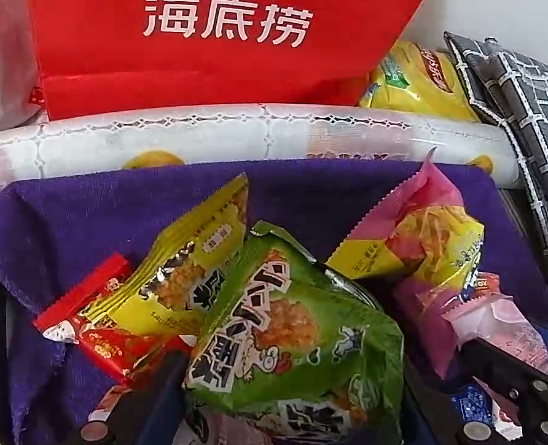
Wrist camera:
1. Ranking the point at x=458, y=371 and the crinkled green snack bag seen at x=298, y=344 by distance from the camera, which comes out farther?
the point at x=458, y=371
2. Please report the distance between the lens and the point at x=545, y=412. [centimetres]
roughly 11 cm
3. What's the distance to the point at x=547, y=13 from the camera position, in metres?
roughly 0.34 m
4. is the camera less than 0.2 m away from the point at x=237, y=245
yes
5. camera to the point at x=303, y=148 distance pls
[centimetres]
roughly 22 cm
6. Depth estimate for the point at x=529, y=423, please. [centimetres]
roughly 11 cm
